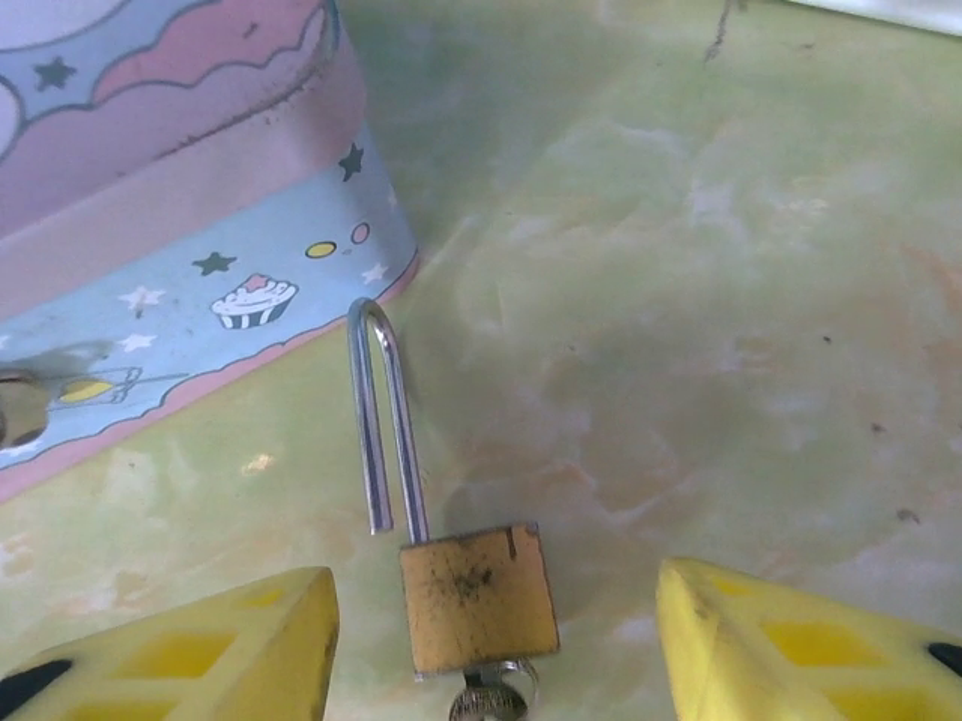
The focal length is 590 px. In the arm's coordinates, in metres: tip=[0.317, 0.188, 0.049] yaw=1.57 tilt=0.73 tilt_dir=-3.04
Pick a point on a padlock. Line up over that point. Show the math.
Padlock: pixel (478, 604)
Going straight down, the gripper lands at: (503, 583)
Error right in the image ≈ -0.005 m
Error up in the image ≈ -0.003 m
Image right, in the arm's axes = (cos(yaw), sin(yaw)) = (cos(1.57), sin(1.57)) = (0.001, 1.000)
Image up, in the arm's axes = (-sin(yaw), cos(yaw)) = (-1.000, 0.001)
Move = error right × image right + error up × image up = -0.005 × (0.001, 1.000) + (-0.003) × (-1.000, 0.001) = (0.003, -0.005) m
Goal = tip + move = (0.317, 0.188) + (0.003, -0.005) = (0.320, 0.183) m
Distance to move = √(0.003² + (-0.005)²) = 0.006 m
Lined up already (within 0.02 m)? 0.006 < 0.02, so yes
